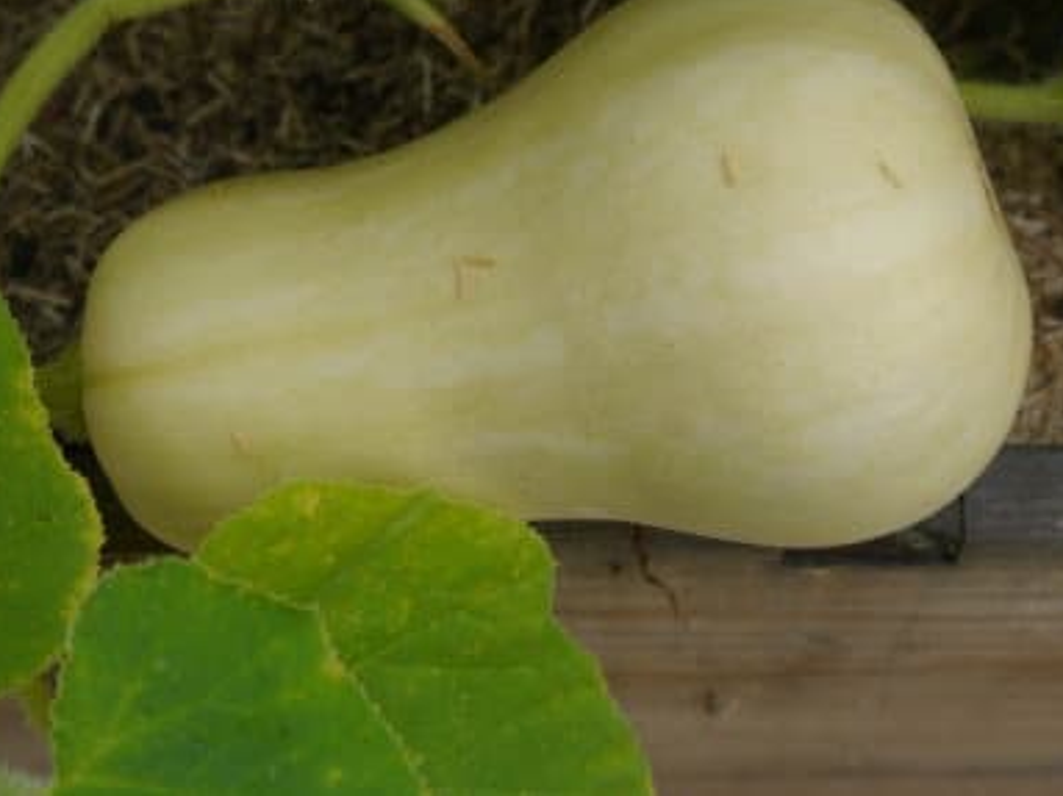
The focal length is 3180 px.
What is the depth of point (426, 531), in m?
0.658
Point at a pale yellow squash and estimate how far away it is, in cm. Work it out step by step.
Location: (600, 292)
Edge pixels: (92, 375), (1000, 226)
Apparent size = sqrt((1000 - 92)^2 + (375 - 226)^2) = 920 px
Actual size: about 21.0 cm
Depth = focal length * actual size / apparent size = 3180 * 21.0 / 920 = 72.6 cm
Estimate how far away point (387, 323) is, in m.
0.735
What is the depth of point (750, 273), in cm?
69.9
